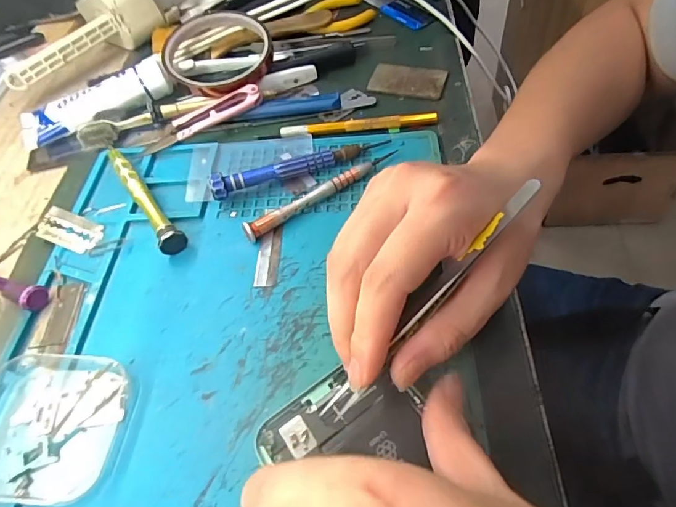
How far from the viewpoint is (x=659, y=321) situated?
0.38 m

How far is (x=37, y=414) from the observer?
0.774ft

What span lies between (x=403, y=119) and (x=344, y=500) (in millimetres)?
257

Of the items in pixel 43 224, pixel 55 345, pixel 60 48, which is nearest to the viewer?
pixel 55 345

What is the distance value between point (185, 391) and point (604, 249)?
113.1cm

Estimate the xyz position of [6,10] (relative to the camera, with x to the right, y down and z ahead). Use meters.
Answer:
(-0.326, -0.242, 0.462)

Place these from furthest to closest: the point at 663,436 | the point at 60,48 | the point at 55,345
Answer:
the point at 60,48 > the point at 663,436 > the point at 55,345

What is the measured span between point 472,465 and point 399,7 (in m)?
0.40

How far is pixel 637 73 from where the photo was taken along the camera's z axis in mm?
307

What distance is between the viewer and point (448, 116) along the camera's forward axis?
0.33 metres

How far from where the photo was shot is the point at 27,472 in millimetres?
222

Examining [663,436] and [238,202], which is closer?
[238,202]

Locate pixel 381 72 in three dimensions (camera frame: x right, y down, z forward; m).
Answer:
(0.036, -0.149, 0.364)

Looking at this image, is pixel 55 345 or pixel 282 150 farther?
pixel 282 150

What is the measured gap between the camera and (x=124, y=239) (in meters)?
0.29

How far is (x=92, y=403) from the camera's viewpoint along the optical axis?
9.71 inches

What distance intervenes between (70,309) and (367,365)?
187 mm

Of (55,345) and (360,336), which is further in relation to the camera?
(55,345)

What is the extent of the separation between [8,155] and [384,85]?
294mm

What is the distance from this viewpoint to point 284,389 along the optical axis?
0.762ft

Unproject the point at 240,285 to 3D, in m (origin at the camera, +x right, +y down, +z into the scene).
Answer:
(-0.056, 0.018, 0.269)

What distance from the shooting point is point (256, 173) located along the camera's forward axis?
0.30m

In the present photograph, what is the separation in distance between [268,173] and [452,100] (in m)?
0.15
